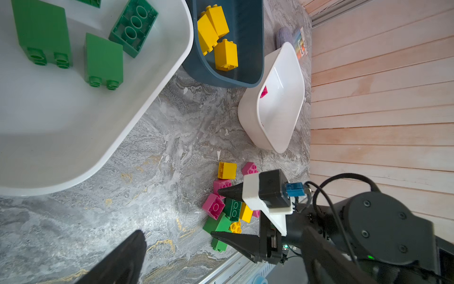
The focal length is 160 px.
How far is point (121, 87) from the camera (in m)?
0.205
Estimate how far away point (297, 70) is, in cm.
43.8
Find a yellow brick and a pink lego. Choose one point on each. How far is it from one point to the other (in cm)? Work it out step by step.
Yellow brick: pixel (226, 55), depth ~ 28.7 cm
Pink lego: pixel (213, 206), depth ~ 29.6 cm
Offset across the image ~ 25.9 cm
Depth offset = 29.6 - 28.7 = 0.9 cm
Total distance = sqrt(offset across the image**2 + depth offset**2) = sqrt(25.9**2 + 0.9**2) = 25.9 cm
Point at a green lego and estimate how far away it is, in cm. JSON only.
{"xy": [103, 51], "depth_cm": 16.6}
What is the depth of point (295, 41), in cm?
52.1
